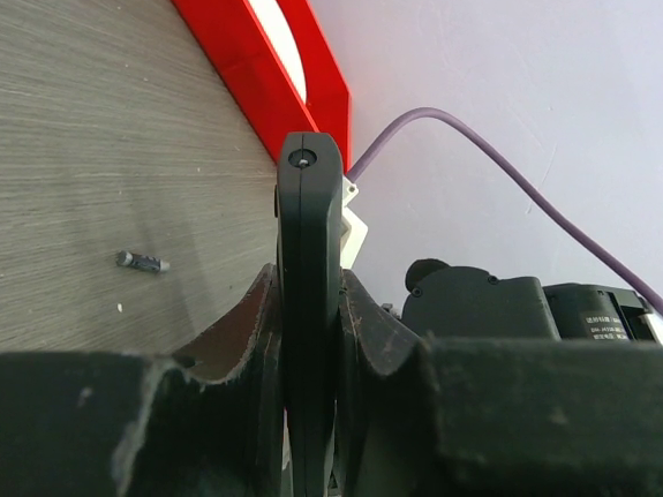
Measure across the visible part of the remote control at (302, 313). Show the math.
Actual size ≈ 1.3 cm
Opposite edges: (281, 313), (338, 314)
Size in the image = √((338 − 281)² + (314 − 313)²) = 57 px
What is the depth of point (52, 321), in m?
0.246
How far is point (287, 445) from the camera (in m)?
0.116
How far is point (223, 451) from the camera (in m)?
0.051
